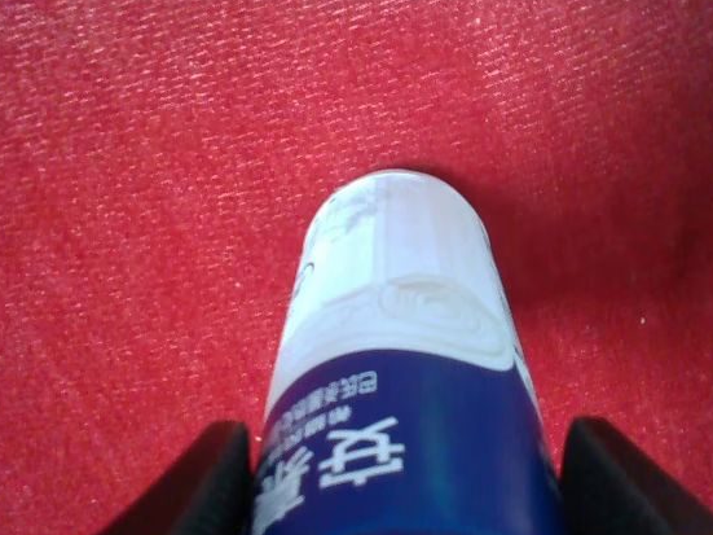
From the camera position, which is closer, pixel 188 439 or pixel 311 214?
pixel 311 214

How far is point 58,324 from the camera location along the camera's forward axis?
23.1 cm

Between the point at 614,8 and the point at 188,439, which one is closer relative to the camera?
the point at 614,8

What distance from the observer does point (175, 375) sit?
24.0cm

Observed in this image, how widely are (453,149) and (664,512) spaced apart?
0.485ft

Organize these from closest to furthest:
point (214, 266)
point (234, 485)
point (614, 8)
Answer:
point (234, 485) → point (614, 8) → point (214, 266)

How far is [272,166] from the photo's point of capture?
0.22m

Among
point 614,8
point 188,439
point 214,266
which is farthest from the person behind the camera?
point 188,439

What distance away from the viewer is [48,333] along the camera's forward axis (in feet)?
0.76

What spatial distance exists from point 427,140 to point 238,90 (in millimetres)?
52

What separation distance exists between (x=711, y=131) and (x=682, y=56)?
2.4cm

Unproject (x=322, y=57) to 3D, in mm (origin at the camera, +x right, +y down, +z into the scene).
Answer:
(-9, -55, 207)

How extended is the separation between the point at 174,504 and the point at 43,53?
152mm

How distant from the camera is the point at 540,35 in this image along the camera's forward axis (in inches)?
8.19

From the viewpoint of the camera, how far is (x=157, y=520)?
83mm

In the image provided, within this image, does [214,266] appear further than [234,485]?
Yes

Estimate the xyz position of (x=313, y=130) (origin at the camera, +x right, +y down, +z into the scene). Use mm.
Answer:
(-12, -37, 214)

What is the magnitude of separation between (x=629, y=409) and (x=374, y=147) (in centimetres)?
12.2

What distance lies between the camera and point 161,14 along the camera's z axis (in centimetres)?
20.0

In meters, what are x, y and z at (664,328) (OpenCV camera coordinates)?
(0.096, 0.019, 0.244)

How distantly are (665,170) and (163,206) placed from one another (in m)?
0.14

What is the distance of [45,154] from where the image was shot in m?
0.21

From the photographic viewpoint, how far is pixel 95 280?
22.7 centimetres
